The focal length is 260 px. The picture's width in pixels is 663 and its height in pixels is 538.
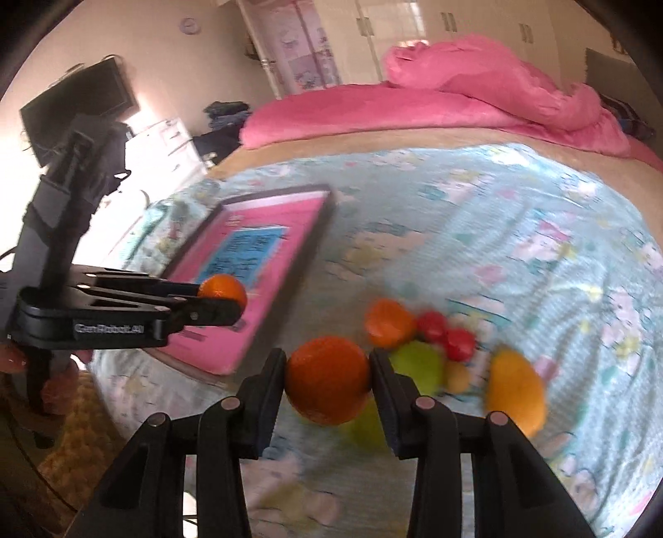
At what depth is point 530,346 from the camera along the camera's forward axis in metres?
0.17

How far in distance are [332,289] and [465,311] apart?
0.449 feet

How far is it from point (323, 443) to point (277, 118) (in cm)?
92.7

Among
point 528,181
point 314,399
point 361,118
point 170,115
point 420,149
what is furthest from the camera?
point 170,115

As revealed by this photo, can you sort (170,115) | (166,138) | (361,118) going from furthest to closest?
(170,115) > (166,138) > (361,118)

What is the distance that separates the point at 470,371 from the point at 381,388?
0.432 feet

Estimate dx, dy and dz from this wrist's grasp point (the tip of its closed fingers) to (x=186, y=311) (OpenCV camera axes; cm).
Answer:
(-8.5, -2.4, 0.4)

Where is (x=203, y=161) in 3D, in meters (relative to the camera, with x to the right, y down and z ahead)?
(-0.866, -0.881, 1.432)

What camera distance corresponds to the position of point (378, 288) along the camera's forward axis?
251 mm

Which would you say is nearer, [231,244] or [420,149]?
[231,244]

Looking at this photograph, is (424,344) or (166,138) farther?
(166,138)

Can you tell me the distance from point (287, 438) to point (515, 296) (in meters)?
0.25

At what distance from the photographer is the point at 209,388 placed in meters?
0.22

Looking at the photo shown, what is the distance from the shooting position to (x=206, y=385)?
22.8cm

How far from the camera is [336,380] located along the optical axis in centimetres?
10.0

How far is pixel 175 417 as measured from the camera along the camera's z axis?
0.21 meters

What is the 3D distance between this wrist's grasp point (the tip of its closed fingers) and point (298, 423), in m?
0.10

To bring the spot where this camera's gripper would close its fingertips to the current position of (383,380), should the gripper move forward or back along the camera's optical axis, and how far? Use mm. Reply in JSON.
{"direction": "back", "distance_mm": 36}

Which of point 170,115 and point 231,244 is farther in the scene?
point 170,115

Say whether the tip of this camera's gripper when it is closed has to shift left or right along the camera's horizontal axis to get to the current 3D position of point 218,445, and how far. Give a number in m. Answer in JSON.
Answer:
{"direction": "left", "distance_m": 0.033}

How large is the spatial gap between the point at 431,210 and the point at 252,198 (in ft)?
0.98

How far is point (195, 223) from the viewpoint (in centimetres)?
47.4

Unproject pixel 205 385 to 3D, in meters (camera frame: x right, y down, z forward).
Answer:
(-0.128, 0.100, 0.227)

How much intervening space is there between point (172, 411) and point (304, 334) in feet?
0.57

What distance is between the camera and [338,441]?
0.17m

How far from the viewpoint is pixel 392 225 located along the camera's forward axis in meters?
0.32

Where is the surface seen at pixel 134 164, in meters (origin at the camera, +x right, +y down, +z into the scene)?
(-1.106, -0.711, 0.998)
